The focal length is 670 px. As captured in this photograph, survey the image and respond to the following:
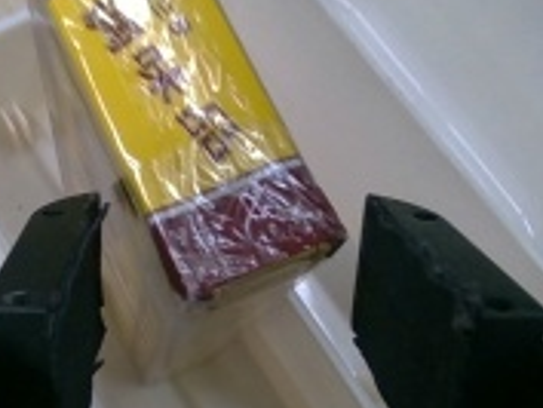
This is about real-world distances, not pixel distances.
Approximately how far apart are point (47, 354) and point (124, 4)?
0.049 m

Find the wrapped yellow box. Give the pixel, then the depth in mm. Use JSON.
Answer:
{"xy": [176, 105], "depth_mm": 89}

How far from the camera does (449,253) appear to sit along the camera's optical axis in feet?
0.275

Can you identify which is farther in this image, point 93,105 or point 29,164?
point 29,164

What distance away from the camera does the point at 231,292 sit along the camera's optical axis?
8.8 cm

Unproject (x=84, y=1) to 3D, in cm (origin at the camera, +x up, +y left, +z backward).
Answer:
(2.8, 2.6, -8.9)

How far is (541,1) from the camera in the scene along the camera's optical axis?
0.202m

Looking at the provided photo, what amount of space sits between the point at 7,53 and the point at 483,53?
0.486ft

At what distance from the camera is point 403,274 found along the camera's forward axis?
0.087 meters

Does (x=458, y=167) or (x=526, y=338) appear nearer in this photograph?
(x=526, y=338)

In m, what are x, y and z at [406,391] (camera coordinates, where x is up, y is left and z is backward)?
(-0.023, -0.016, -0.087)

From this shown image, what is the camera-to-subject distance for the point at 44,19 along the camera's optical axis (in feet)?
0.302

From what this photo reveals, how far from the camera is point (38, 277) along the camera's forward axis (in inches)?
2.89

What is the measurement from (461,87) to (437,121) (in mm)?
14

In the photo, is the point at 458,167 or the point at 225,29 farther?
the point at 458,167

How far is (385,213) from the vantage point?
3.74 inches

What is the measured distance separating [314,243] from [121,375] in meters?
0.118

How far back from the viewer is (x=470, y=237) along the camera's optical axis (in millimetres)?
230
